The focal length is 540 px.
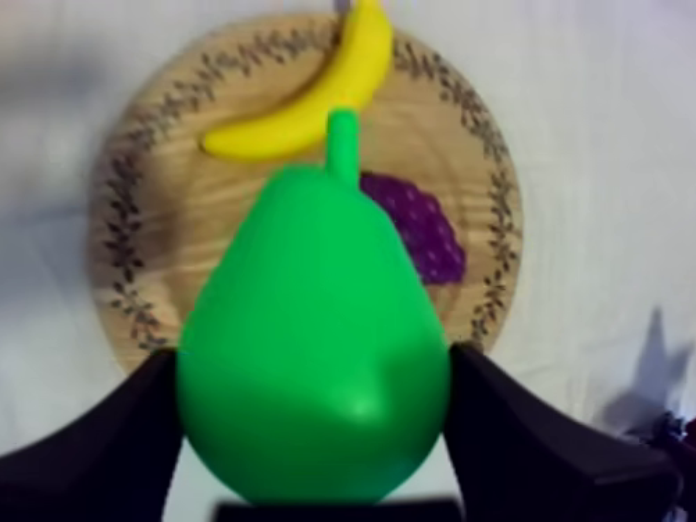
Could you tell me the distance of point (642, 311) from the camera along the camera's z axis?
1.710 ft

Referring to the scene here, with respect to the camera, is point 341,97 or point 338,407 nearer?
point 338,407

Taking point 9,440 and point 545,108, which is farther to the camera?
point 545,108

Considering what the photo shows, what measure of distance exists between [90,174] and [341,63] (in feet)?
0.61

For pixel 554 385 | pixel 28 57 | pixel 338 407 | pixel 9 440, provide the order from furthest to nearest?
pixel 554 385, pixel 9 440, pixel 28 57, pixel 338 407

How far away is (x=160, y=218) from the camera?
0.35 m

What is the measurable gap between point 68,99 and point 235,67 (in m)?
0.12

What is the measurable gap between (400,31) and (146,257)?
25.4 centimetres

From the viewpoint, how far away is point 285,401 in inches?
4.09

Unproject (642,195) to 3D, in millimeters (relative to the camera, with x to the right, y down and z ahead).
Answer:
(313, -69, 504)

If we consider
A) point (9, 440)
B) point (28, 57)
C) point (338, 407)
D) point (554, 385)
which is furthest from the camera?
point (554, 385)

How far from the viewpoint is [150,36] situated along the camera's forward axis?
327 mm

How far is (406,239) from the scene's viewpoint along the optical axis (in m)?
0.36

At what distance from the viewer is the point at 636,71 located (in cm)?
49.0

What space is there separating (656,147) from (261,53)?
42.8cm

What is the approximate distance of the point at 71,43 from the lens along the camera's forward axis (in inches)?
12.15

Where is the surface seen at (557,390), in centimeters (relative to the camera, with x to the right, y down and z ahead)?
(20.7, 12.6, 48.9)

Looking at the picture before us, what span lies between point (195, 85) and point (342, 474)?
11.77 inches

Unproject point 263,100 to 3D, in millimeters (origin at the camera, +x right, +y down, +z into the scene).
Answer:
(-57, -110, 353)

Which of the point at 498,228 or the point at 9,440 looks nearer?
the point at 9,440

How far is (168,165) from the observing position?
0.34 meters

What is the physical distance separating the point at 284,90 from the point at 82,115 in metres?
0.14

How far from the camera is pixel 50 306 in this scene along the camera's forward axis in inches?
13.12
